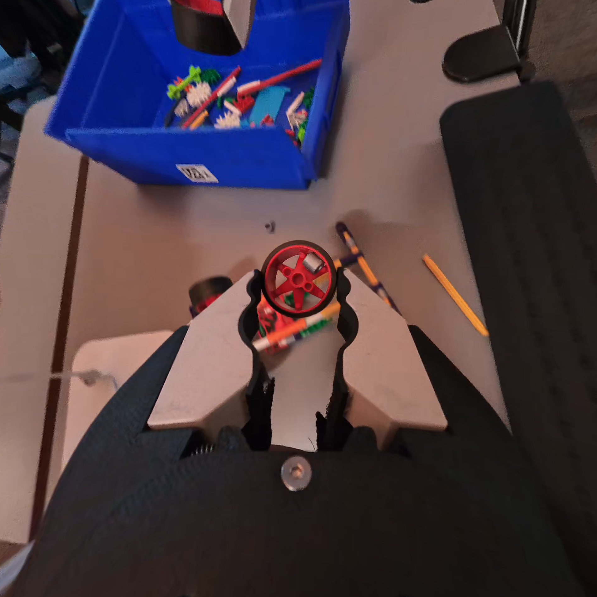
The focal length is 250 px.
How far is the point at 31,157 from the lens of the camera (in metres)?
0.446

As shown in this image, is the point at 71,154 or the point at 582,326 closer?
the point at 582,326

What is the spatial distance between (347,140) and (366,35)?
0.152 m

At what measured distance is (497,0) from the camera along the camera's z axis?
56.8cm

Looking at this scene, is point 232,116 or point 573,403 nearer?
point 573,403

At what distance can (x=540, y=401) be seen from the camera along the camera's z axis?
191 millimetres

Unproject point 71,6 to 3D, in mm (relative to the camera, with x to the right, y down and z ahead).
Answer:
(-1823, -2355, 2025)

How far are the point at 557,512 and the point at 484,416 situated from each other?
0.708 feet

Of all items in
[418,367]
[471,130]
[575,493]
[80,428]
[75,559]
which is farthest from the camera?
[80,428]

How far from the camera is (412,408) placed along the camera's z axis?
65 millimetres

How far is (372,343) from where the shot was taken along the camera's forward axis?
0.277ft

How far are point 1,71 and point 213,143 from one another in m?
3.791

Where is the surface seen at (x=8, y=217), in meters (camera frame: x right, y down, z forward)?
(-0.492, -0.139, 0.428)

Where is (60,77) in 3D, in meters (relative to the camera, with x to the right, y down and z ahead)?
(-1.911, -1.778, 2.024)

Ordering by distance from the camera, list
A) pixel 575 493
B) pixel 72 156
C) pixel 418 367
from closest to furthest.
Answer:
pixel 418 367 → pixel 575 493 → pixel 72 156

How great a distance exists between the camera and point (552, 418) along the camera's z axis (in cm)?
18.7

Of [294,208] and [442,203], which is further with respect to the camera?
[294,208]

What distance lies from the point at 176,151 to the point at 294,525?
31.4 centimetres

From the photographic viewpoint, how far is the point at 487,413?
0.209 ft

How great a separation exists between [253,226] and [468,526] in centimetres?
30.4

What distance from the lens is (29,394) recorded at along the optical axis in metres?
0.341

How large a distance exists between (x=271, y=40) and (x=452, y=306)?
386 millimetres

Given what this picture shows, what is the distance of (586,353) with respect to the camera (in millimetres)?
188
